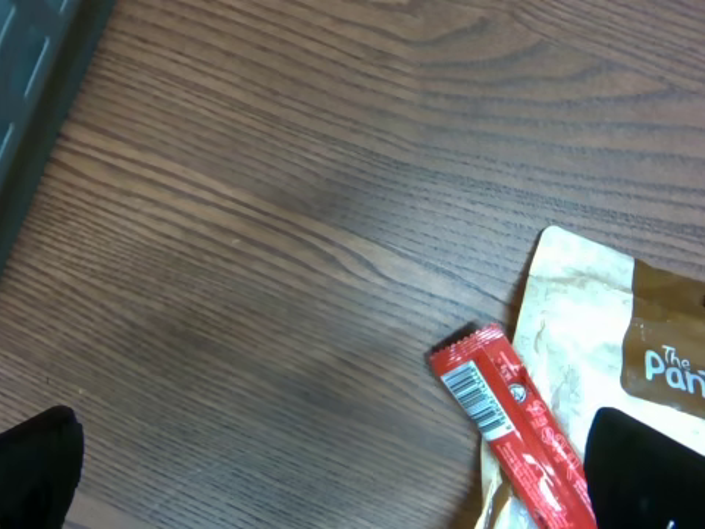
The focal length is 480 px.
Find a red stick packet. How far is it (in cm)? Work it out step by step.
Pixel: (478, 366)
Endpoints: (493, 453), (552, 416)
Apparent size = sqrt((552 - 493)**2 + (453 - 416)**2) = 70 px
Real size ~ 2.9 cm
Depth = focal length * real size / apparent size = 480 * 2.9 / 70 = 19.9 cm
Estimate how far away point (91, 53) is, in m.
0.232
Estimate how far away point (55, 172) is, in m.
0.230
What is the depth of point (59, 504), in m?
0.085
